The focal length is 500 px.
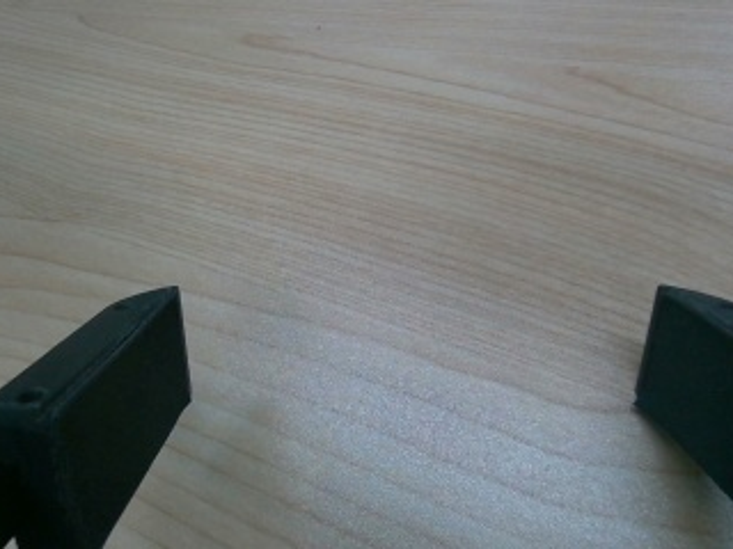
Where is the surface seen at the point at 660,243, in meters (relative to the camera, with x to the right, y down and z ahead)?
(0.068, -0.007, 0.114)

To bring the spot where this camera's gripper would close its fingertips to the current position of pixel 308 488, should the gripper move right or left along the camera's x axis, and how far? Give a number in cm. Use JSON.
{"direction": "left", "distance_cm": 2.1}

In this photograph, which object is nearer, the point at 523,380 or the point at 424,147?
the point at 523,380

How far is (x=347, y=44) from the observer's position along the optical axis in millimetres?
171

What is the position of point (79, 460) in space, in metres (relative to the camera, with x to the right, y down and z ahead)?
(-0.035, 0.023, 0.060)

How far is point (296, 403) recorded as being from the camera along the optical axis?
0.364ft

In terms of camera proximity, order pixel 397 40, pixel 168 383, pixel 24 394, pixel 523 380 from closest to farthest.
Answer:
1. pixel 24 394
2. pixel 168 383
3. pixel 523 380
4. pixel 397 40

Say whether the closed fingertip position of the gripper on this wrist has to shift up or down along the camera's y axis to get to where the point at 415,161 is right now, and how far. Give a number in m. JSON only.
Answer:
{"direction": "up", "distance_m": 0.038}

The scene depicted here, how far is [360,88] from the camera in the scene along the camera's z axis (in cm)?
15.8

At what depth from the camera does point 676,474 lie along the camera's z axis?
0.300ft

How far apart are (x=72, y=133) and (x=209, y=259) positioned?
85 millimetres

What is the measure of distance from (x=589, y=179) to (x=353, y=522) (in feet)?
0.322

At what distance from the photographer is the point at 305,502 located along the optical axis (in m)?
0.100

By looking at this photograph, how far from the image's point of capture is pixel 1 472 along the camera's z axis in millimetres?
57

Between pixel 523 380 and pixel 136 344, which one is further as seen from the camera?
pixel 523 380

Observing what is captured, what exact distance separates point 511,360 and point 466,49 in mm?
104

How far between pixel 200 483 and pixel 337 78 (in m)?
0.126

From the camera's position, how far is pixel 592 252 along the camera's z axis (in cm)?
11.6

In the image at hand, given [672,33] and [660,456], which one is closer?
[660,456]

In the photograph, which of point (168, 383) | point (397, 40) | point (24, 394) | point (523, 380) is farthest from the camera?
point (397, 40)

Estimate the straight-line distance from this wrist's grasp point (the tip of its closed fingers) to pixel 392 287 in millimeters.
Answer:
10

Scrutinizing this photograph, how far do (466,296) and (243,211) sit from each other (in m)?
0.067

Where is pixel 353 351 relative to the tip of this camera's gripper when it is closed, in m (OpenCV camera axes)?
(-0.012, 0.011, 0.002)

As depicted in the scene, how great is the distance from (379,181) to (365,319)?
0.041 metres

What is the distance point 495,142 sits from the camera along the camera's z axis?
5.39 inches

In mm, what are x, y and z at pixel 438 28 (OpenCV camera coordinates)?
(24, -83, 166)

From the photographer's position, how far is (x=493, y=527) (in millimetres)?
92
